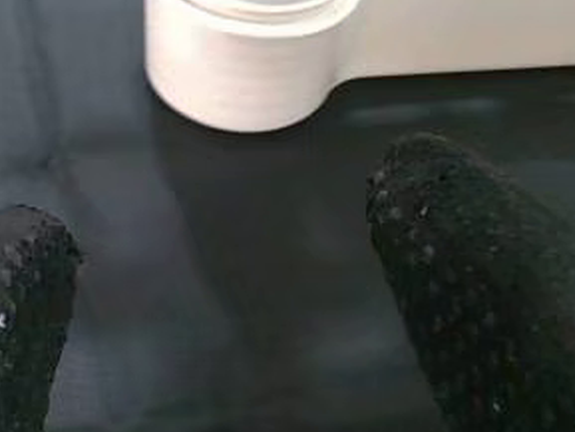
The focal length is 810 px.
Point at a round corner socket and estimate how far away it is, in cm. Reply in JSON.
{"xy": [235, 74], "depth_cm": 21.5}
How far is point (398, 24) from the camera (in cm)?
23.5
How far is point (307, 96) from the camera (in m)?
0.229
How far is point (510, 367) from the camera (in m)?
0.071
